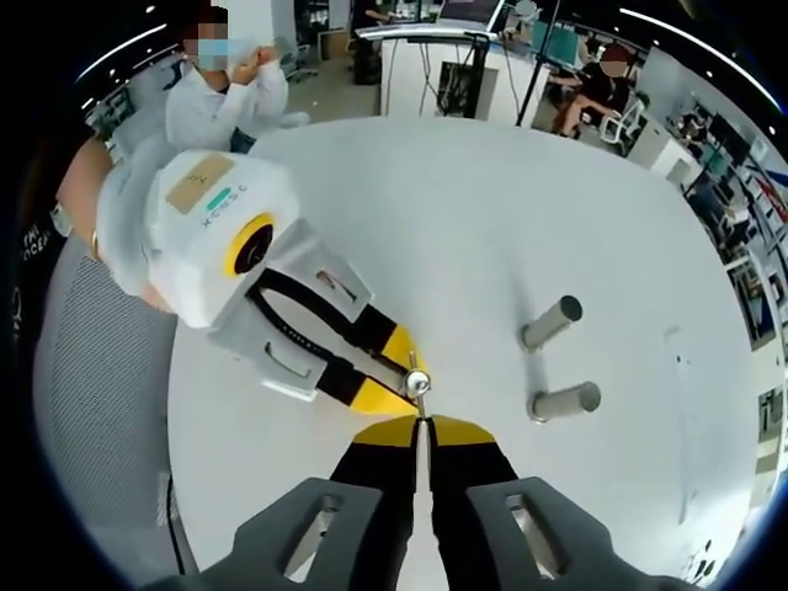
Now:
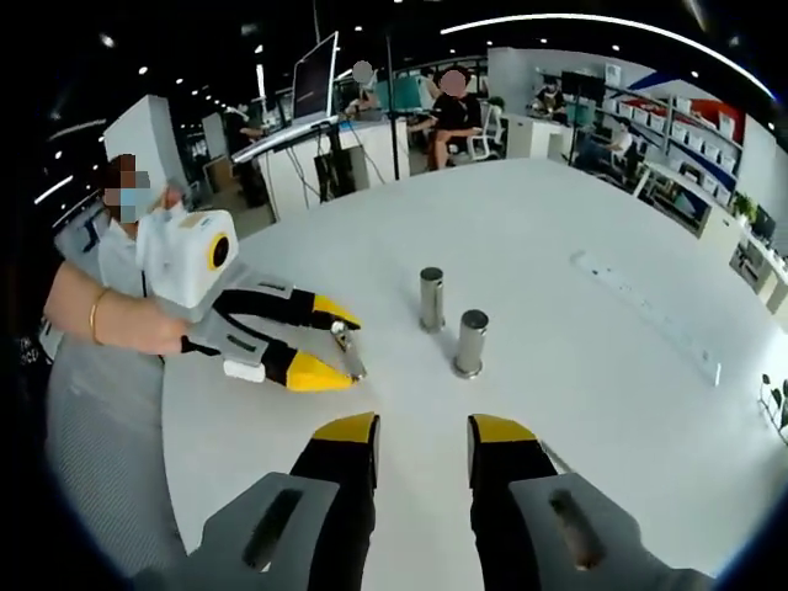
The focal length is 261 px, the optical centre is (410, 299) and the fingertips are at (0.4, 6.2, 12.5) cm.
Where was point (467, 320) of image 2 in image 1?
[584, 398]
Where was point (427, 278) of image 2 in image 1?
[565, 312]
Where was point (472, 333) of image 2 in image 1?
[578, 410]
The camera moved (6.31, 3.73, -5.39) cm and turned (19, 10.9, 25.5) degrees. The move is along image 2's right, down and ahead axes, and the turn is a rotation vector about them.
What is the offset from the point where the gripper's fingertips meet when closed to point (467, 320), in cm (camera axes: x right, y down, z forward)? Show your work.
Same point in image 1: (584, 398)
Lens distortion: too large to triangulate
Depth by eye ≈ 17.9 cm
Right of the camera = (x − centre x) × depth / focal length = (467 − 410) × 17.9 / 261 = 3.9 cm
Down from the camera = (y − centre y) × depth / focal length = (320 − 299) × 17.9 / 261 = 1.4 cm
Offset = (right, down, depth) − fingertips = (3.9, 1.4, 17.9) − (0.4, 6.2, 12.5) = (3.5, -4.8, 5.4) cm
Between the fingers? no
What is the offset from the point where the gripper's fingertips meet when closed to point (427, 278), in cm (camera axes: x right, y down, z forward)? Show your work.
Same point in image 1: (565, 312)
Lens distortion: too large to triangulate
Depth by eye ≈ 21.3 cm
Right of the camera = (x − centre x) × depth / focal length = (427 − 410) × 21.3 / 261 = 1.4 cm
Down from the camera = (y − centre y) × depth / focal length = (278 − 299) × 21.3 / 261 = -1.7 cm
Offset = (right, down, depth) − fingertips = (1.4, -1.7, 21.3) − (0.4, 6.2, 12.5) = (1.0, -7.9, 8.8) cm
Between the fingers? no
